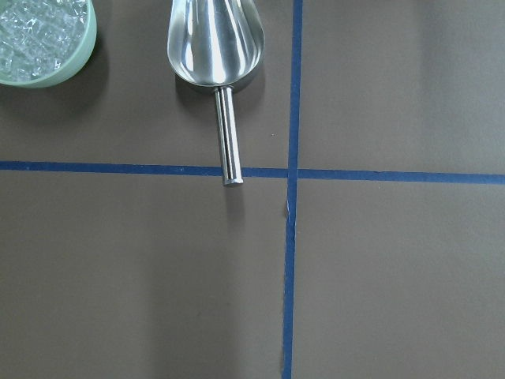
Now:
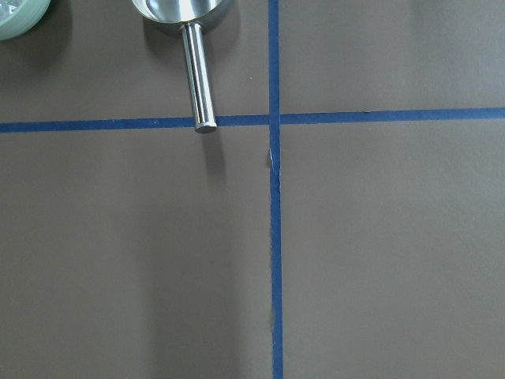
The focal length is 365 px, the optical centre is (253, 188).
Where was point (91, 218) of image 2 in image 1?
[115, 256]
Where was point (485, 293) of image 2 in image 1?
[481, 345]
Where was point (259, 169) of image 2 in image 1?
[276, 218]
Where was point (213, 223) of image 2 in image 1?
[231, 267]
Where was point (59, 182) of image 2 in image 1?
[87, 221]
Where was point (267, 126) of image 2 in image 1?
[286, 179]
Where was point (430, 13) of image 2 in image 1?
[437, 85]
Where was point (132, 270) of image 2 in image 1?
[152, 308]
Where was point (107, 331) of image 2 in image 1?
[124, 366]
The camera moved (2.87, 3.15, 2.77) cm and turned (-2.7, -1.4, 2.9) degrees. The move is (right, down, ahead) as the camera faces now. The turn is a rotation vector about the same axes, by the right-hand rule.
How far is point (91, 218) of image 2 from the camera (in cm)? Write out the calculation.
Same point in image 1: (115, 256)
Lens distortion: small
Corrected for the turn = (115, 256) rotated by (2.7, 1.4, -2.9) degrees = (129, 244)
Parallax in x = 129 - 91 = 38 px
Pixels from centre = 129 - 253 = -124 px
Depth = (focal length * move right - pixels from centre * move ahead) / parallax = (365 * 2.87 - (-124) * 2.77) / 38 = (1047.55 - (-343.48)) / 38 = 1391.03 / 38 = 36.6 cm
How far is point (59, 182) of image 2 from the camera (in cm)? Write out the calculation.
Same point in image 1: (87, 221)
Lens distortion: small
Corrected for the turn = (87, 221) rotated by (2.7, 1.4, -2.9) degrees = (100, 211)
Parallax in x = 100 - 59 = 41 px
Pixels from centre = 100 - 253 = -153 px
Depth = (focal length * move right - pixels from centre * move ahead) / parallax = (365 * 2.87 - (-153) * 2.77) / 41 = (1047.55 - (-423.81)) / 41 = 1471.36 / 41 = 35.9 cm
